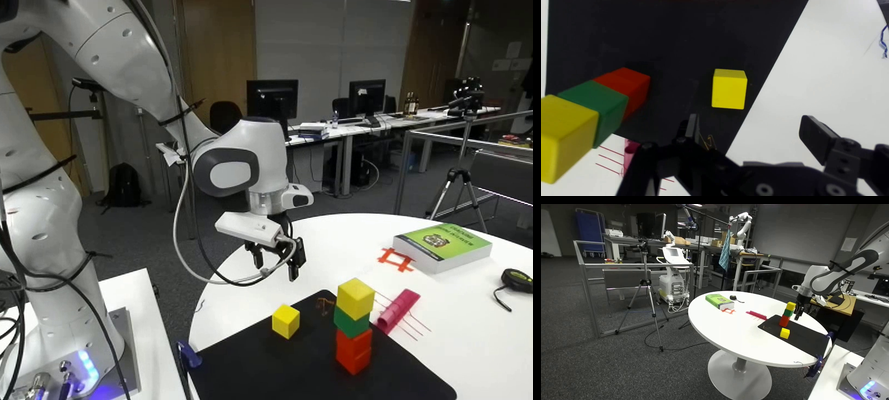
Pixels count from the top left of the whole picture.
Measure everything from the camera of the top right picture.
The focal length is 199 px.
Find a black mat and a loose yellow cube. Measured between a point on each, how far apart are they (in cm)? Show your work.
Black mat: at (677, 36), depth ≈ 32.2 cm
Loose yellow cube: at (729, 91), depth ≈ 29.0 cm
Difference in the image plane ≈ 12.3 cm
Depth difference = 32.2 − 29.0 = 3.2 cm
Total distance = √(difference in the image plane² + depth difference²) = √(12.3² + 3.2²) = 12.7 cm
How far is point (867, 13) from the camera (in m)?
0.294
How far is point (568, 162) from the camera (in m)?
0.170
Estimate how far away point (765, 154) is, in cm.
40.6
